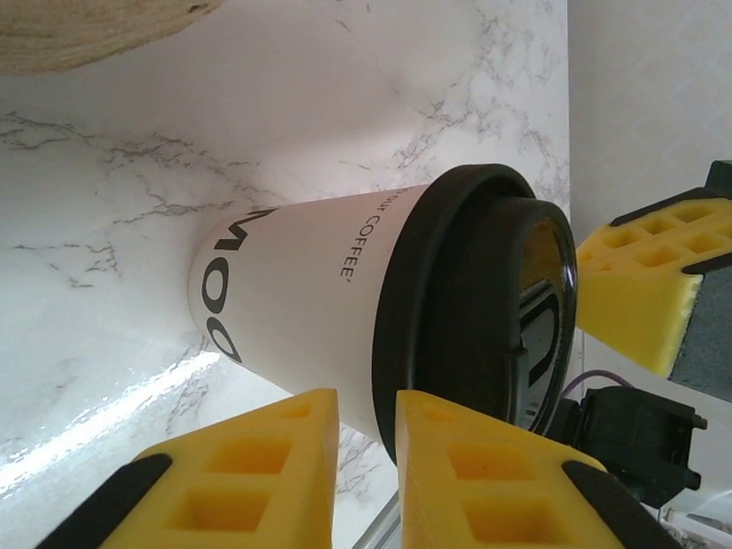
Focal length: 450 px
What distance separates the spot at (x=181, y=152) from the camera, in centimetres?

16.4

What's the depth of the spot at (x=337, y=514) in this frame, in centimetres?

25.6

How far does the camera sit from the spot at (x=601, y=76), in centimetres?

55.4

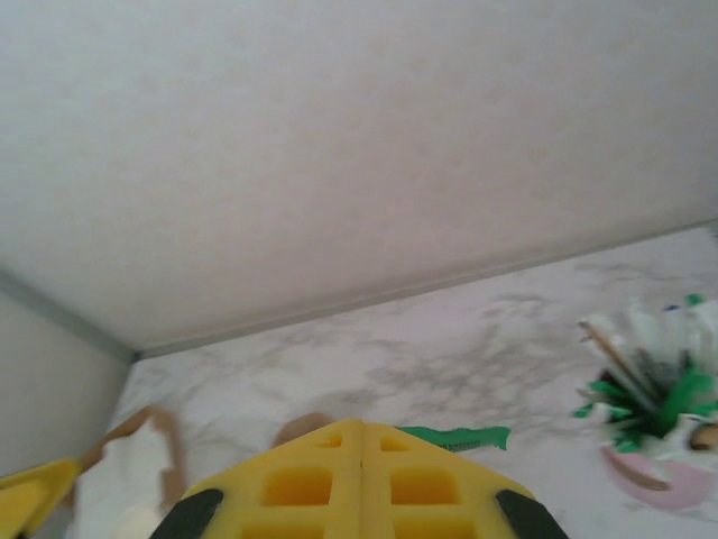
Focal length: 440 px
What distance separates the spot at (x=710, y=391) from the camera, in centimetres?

30.4

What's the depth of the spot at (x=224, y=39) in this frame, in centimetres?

45.9

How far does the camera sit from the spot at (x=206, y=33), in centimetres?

45.5

